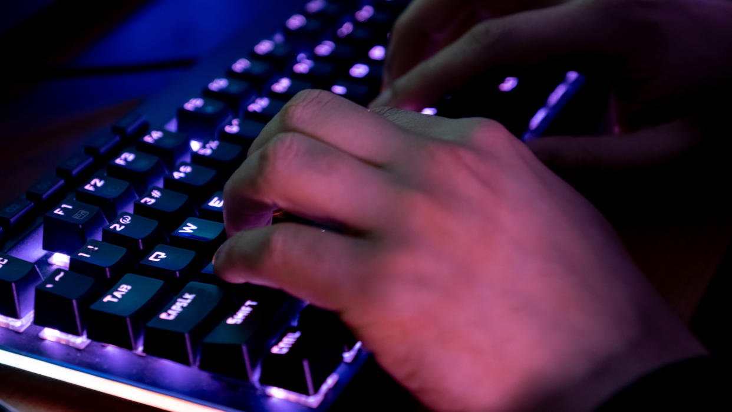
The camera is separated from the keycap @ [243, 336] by 28.3 cm.
